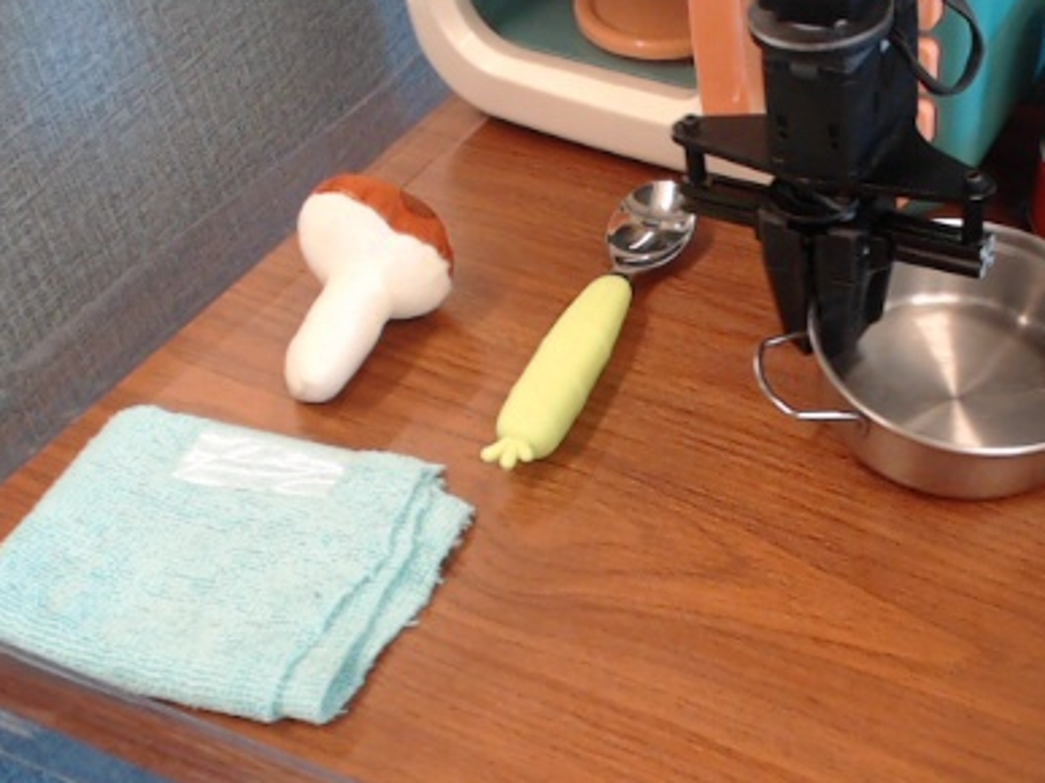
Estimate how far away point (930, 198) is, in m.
0.461
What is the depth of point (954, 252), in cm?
47.4
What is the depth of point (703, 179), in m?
0.505
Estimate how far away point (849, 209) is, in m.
0.489
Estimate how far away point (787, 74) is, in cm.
45.1
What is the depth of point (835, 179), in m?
0.468
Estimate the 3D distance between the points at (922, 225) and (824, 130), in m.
0.043
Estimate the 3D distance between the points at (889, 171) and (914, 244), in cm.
2.3
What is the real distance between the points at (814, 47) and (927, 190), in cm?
5.4
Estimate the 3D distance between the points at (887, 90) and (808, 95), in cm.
2.7
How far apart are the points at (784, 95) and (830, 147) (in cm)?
1.9
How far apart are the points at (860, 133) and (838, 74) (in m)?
0.021
